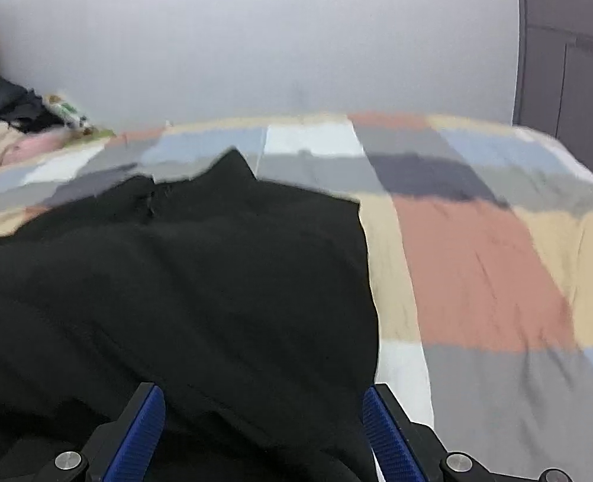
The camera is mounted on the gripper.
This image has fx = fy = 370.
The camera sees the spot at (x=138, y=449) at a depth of 8cm.
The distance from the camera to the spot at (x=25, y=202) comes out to 60cm.
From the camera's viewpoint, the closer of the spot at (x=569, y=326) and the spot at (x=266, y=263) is the spot at (x=266, y=263).
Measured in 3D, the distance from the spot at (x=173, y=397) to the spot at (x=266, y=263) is 9cm.
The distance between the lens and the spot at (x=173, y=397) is 16cm.
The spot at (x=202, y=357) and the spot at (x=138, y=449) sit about 9cm from each other.
